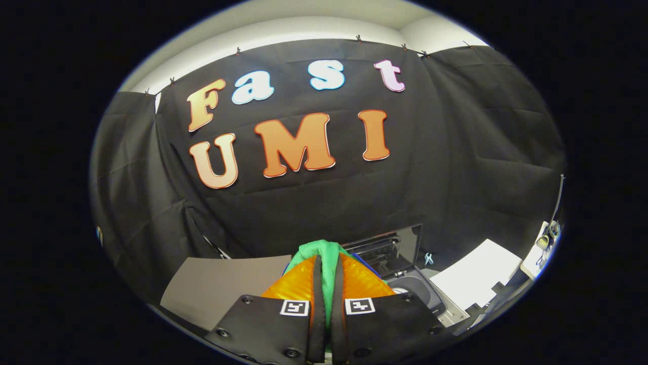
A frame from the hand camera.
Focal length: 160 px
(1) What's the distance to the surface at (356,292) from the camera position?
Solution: 0.076 metres
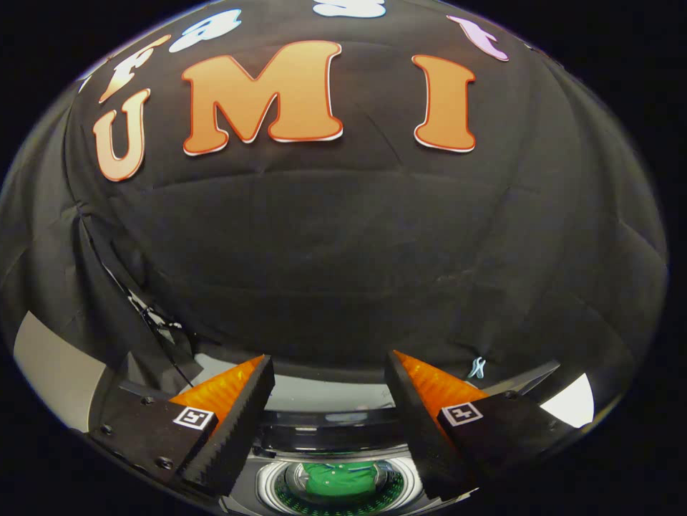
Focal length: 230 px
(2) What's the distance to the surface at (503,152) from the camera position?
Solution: 0.516 metres
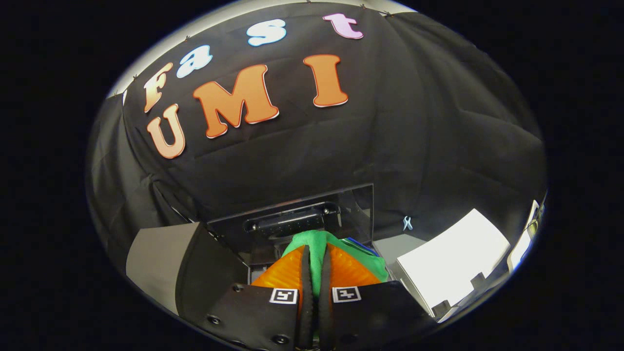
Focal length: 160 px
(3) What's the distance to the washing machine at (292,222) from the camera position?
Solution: 0.348 metres
